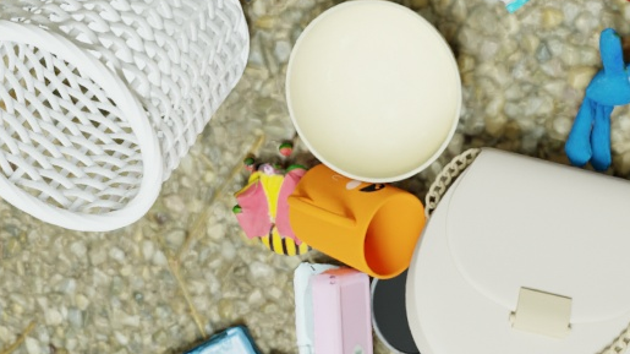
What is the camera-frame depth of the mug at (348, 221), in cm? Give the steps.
Edge pixels: (289, 195), (416, 244)
Physical size parallel to the image plane ≈ 11.8 cm
Size in pixels = √((416 − 289)² + (244 − 195)²) = 136 px
Focal length ≈ 1120 px
Distance = focal length × physical size / size in pixels = 1120 × 11.8 / 136 = 97.2 cm
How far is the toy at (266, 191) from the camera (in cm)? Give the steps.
Edge pixels: (286, 141), (289, 256)
Physical size parallel to the image plane ≈ 10.6 cm
Size in pixels = √((289 − 286)² + (256 − 141)²) = 115 px
Distance = focal length × physical size / size in pixels = 1120 × 10.6 / 115 = 103.2 cm
